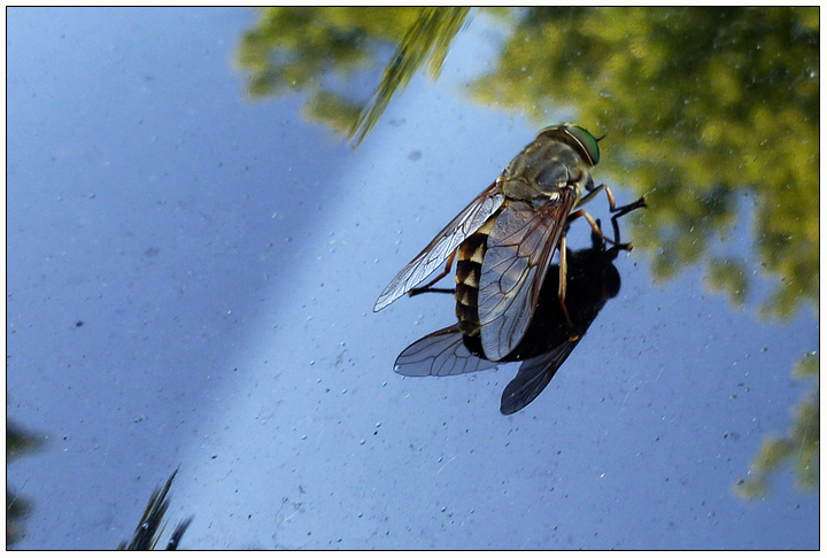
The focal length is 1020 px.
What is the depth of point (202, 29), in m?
0.10
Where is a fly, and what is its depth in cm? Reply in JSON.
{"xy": [511, 239], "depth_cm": 8.6}
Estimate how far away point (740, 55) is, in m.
0.10
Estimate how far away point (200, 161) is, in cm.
9.5
